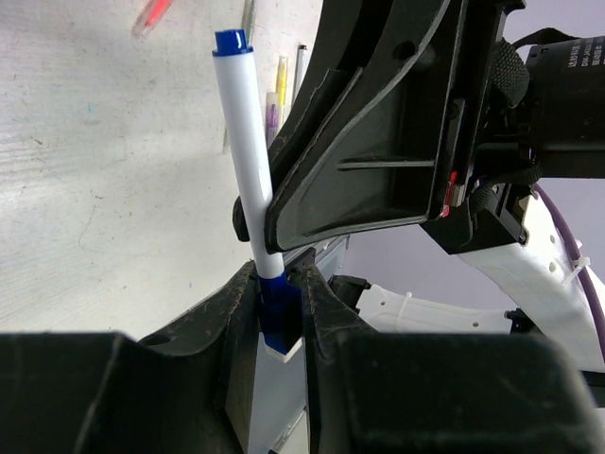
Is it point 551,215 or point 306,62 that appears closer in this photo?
point 551,215

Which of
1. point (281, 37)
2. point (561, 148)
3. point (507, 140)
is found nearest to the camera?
point (561, 148)

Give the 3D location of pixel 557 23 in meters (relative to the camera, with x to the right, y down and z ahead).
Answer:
(0.398, -0.316, 0.559)

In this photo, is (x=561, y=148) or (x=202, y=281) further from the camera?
(x=202, y=281)

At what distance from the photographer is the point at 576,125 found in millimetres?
179

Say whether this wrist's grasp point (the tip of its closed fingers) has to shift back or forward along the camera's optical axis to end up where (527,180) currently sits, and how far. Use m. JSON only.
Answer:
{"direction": "forward", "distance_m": 0.068}

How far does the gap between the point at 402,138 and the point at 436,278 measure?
71.8cm

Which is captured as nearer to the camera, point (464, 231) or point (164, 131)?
point (464, 231)

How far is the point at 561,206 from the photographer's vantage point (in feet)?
2.199

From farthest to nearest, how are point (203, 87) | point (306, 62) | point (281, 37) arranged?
1. point (306, 62)
2. point (281, 37)
3. point (203, 87)

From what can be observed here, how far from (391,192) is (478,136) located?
50mm

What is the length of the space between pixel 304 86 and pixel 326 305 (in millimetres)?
83

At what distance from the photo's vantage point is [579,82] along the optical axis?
0.566 feet

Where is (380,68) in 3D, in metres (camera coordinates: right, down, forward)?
(0.028, -0.054, 0.123)

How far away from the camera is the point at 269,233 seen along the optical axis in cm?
10.7

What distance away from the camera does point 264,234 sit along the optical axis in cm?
11.0

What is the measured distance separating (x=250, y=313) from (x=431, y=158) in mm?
96

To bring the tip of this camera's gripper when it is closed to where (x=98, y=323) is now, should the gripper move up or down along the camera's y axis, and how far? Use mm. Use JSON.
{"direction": "down", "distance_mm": 60}

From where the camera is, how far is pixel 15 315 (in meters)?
0.243

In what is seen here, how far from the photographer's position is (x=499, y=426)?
0.029 metres

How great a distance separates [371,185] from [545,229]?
0.713 feet

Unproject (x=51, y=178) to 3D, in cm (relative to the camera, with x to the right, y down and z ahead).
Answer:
(-15.8, -3.4, 23.8)

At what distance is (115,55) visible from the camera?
25.1cm

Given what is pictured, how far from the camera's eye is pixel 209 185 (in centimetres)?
38.1

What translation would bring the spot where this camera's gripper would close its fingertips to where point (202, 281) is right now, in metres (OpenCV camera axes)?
(-0.100, 0.041, 0.271)

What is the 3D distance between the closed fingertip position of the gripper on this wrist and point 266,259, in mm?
34
